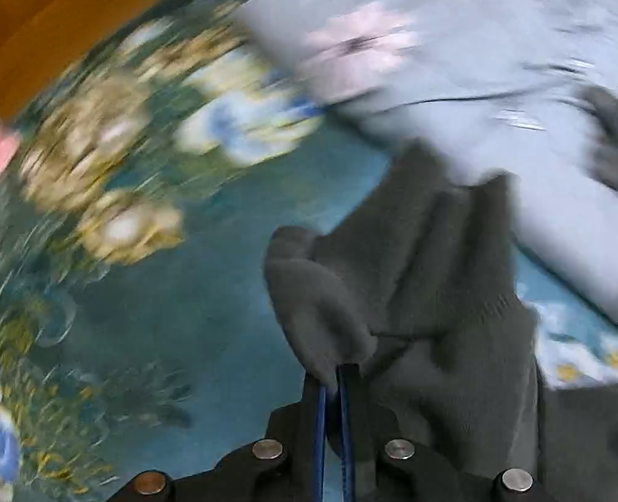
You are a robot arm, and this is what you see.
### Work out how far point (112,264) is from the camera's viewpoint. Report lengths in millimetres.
about 352 millimetres

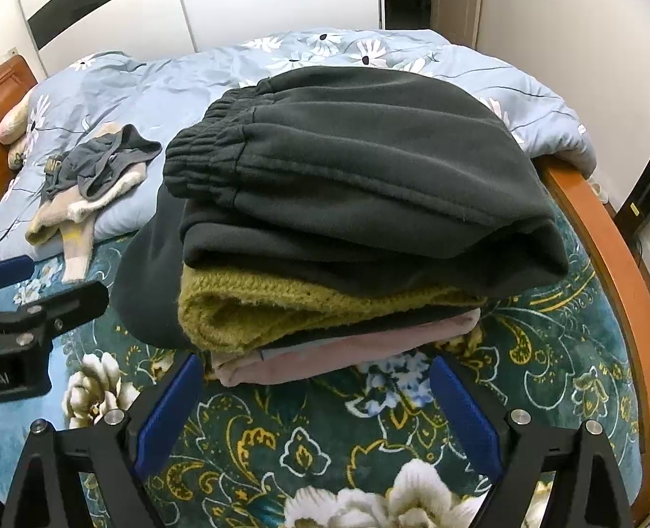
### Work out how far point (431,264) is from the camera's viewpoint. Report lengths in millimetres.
about 159 millimetres

